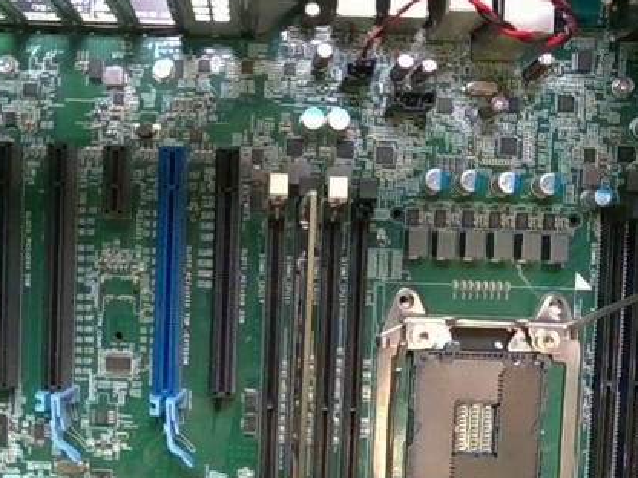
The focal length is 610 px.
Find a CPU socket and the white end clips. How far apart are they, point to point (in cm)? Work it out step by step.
CPU socket: pixel (477, 422), depth ≈ 22.8 cm
White end clips: pixel (279, 187), depth ≈ 20.8 cm
Offset in the image plane ≈ 11.4 cm
Depth offset = 22.8 − 20.8 = 2.0 cm
Distance = √(offset in the image plane² + depth offset²) = √(11.4² + 2.0²) = 11.6 cm
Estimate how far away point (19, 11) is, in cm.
21.2
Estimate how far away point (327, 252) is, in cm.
22.4
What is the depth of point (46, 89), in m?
0.226
